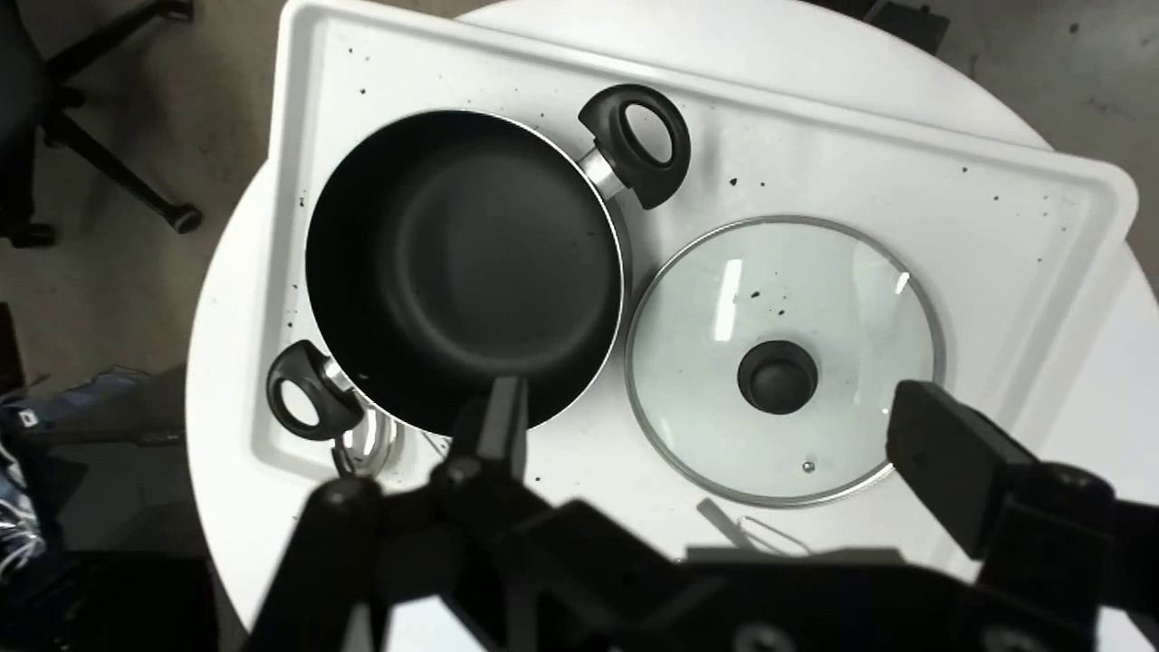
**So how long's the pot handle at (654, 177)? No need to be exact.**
Somewhere around 0.08 m.

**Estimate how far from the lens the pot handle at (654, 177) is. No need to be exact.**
Roughly 0.43 m from the viewpoint.

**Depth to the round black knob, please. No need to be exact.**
0.50 m from the camera.

